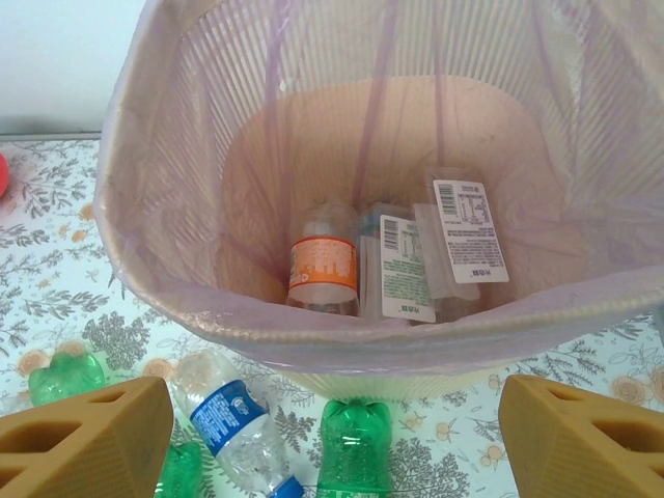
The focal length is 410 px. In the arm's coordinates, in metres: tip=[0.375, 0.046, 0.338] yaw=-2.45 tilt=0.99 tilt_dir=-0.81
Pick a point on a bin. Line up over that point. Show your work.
Bin: at (358, 351)
Spot straight below the gripper: (369, 460)
Offset right in the image ≈ 0.004 m
Offset up in the image ≈ 0.021 m
Image right, in the arm's axes = (cos(yaw), sin(yaw)) = (cos(-2.45), sin(-2.45)) = (-0.770, -0.638)
Image up, in the arm's axes = (-sin(yaw), cos(yaw)) = (0.638, -0.770)
Move = offset right × image right + offset up × image up = 0.004 × (-0.770, -0.638) + 0.021 × (0.638, -0.770) = (0.010, -0.019) m
Target = tip + move = (0.375, 0.046) + (0.010, -0.019) = (0.385, 0.027) m
Length of the move = √(0.010² + (-0.019)²) = 0.021 m
Lined up before moving (within 0.02 m)? 0.021 ≥ 0.02, so no
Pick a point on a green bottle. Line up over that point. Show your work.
Green bottle: at (353, 446)
Spot straight below the gripper: (369, 460)
Offset right in the image ≈ -0.013 m
Offset up in the image ≈ 0.011 m
Image right, in the arm's axes = (cos(yaw), sin(yaw)) = (cos(-2.45), sin(-2.45)) = (-0.770, -0.638)
Image up, in the arm's axes = (-sin(yaw), cos(yaw)) = (0.638, -0.770)
Move = offset right × image right + offset up × image up = -0.013 × (-0.770, -0.638) + 0.011 × (0.638, -0.770) = (0.017, 0.000) m
Target = tip + move = (0.375, 0.046) + (0.017, 0.000) = (0.392, 0.046) m
Length of the move = √(0.017² + 0.000²) = 0.017 m
Lined up before moving (within 0.02 m)? 0.017 < 0.02, so yes
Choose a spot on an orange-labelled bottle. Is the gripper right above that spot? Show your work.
Orange-labelled bottle: at (324, 264)
Spot straight below the gripper: (369, 460)
Offset right in the image ≈ -0.029 m
Offset up in the image ≈ 0.139 m
Image right, in the arm's axes = (cos(yaw), sin(yaw)) = (cos(-2.45), sin(-2.45)) = (-0.770, -0.638)
Image up, in the arm's axes = (-sin(yaw), cos(yaw)) = (0.638, -0.770)
Move = offset right × image right + offset up × image up = -0.029 × (-0.770, -0.638) + 0.139 × (0.638, -0.770) = (0.111, -0.089) m
Target = tip + move = (0.375, 0.046) + (0.111, -0.089) = (0.486, -0.043) m
Length of the move = √(0.111² + (-0.089)²) = 0.142 m
Lined up (within 0.02 m)? 0.142 ≥ 0.02, so no
